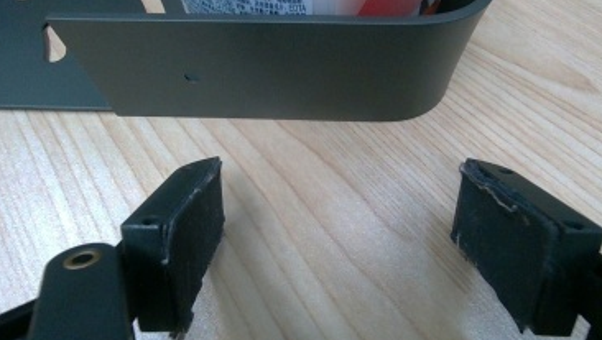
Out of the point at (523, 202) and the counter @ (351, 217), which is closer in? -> point at (523, 202)
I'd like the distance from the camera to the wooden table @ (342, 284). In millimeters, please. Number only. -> 97
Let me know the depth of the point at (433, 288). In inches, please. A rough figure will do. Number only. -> 4
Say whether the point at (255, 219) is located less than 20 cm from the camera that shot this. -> yes
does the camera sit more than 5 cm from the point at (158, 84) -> yes
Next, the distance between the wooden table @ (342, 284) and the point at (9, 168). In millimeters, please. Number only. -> 111
